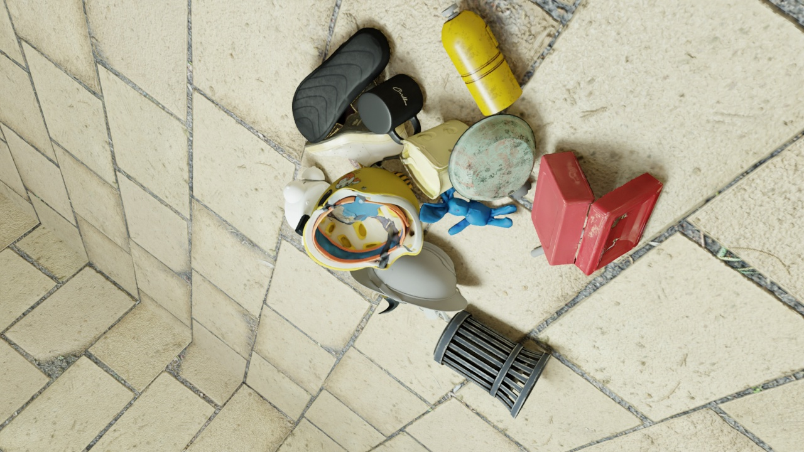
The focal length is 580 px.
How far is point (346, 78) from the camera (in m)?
1.01
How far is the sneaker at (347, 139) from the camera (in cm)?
114.0
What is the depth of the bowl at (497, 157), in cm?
92.8
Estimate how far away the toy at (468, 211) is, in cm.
108.7
